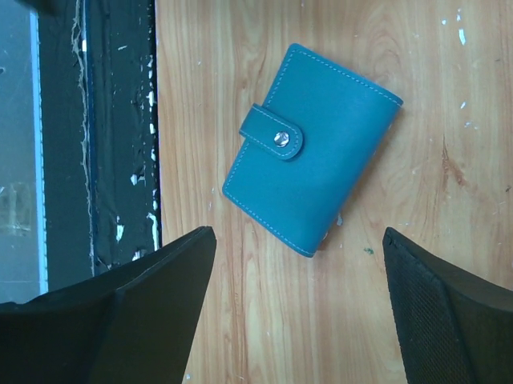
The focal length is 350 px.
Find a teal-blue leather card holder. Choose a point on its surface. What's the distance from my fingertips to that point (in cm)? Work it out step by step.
Where the fingertips would meet: pixel (294, 235), depth ≈ 14.9 cm
Teal-blue leather card holder: pixel (313, 132), depth ≈ 19.8 cm
Ahead = object depth - fingertip depth = 19.8 - 14.9 = 4.9 cm
Right of the fingertips ≈ 0.8 cm
Down from the fingertips ≈ -5.3 cm
Distance = sqrt(ahead^2 + right^2 + down^2) = sqrt(4.9^2 + 0.8^2 + (-5.3)^2) = 7.3 cm
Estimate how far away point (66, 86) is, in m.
0.284
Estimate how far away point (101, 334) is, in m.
0.070
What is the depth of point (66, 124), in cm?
28.5
